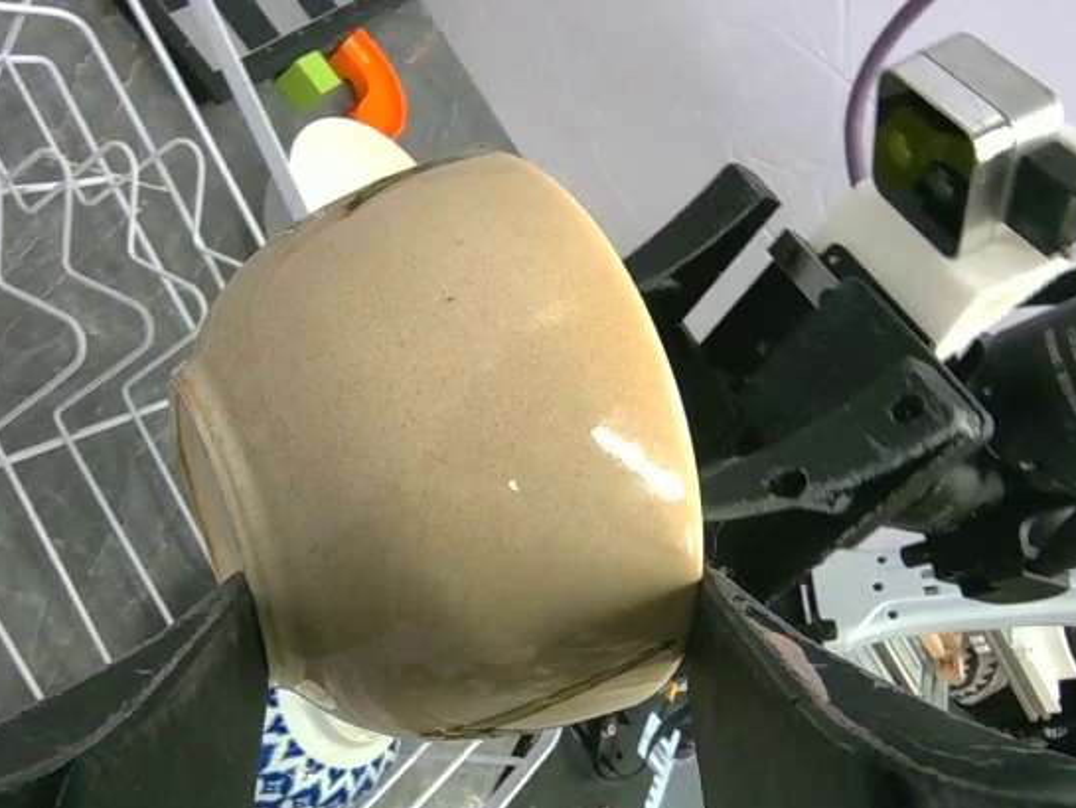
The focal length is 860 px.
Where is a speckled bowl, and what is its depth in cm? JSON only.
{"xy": [429, 409], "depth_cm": 12.1}
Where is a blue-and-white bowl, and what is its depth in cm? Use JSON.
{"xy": [324, 759], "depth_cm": 34.2}
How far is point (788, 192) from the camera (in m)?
0.696
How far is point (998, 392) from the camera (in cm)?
28.8
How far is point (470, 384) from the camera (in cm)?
12.2
